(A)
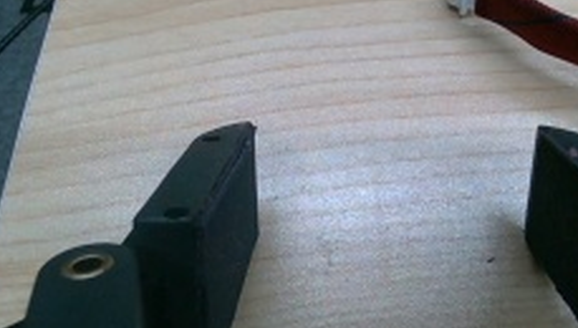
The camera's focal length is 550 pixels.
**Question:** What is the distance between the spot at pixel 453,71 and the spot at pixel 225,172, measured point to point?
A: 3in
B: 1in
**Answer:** A

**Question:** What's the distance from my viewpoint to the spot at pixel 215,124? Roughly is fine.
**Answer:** 5in

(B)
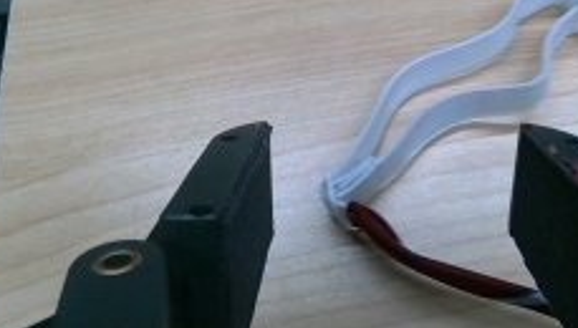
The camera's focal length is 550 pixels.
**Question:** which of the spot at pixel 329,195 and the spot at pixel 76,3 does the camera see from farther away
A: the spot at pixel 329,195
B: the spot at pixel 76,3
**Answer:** B

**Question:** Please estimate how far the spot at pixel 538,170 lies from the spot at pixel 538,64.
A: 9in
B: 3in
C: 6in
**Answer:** B

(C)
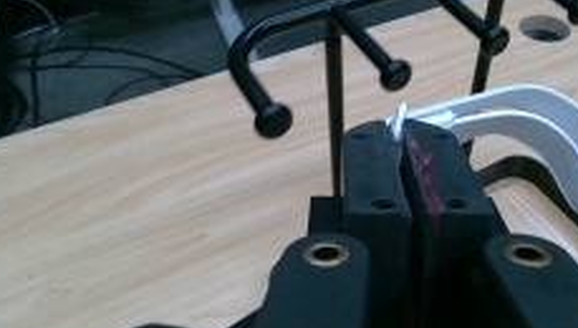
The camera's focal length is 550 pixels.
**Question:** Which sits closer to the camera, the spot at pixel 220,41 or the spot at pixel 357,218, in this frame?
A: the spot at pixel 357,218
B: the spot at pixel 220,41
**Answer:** A

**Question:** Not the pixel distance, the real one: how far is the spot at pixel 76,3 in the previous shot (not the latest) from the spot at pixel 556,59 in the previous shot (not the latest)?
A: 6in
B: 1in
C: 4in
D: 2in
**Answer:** A

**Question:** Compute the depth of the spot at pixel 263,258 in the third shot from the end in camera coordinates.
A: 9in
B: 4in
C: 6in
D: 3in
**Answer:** B

